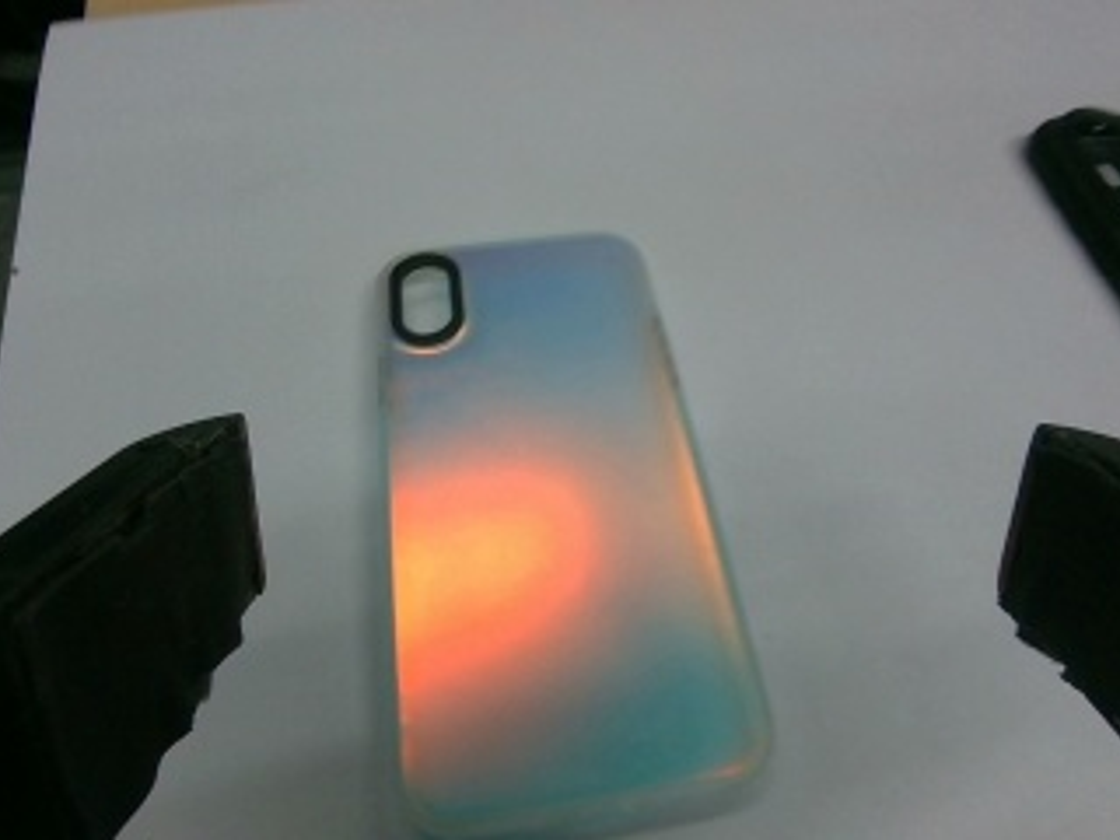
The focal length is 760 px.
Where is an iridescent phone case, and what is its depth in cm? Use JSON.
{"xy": [582, 705], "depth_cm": 15.5}
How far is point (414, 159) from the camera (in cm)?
24.5
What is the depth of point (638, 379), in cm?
20.0
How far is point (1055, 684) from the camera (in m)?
0.164
